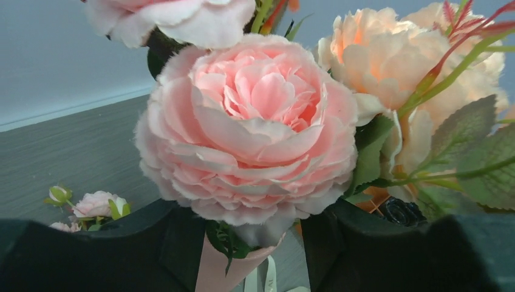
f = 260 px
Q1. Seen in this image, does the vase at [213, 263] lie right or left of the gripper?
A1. Left.

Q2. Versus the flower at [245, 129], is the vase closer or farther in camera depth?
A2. Farther.

